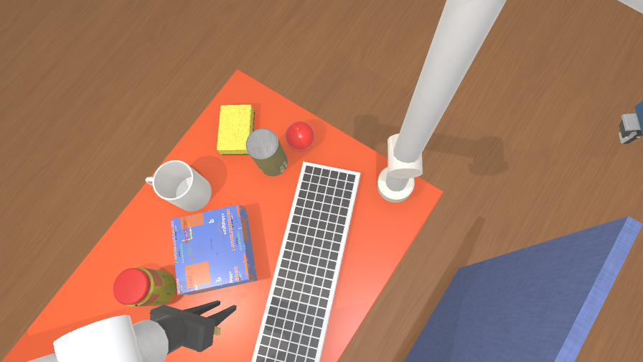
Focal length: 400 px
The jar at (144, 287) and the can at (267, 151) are 336 mm apart.
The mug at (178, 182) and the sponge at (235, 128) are 176 mm apart.
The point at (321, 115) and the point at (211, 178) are 846 mm apart.
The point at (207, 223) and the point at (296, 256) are 192 mm apart.
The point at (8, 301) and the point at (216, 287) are 1287 mm apart.
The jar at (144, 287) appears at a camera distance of 727 mm.
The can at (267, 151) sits 783 mm from the camera.
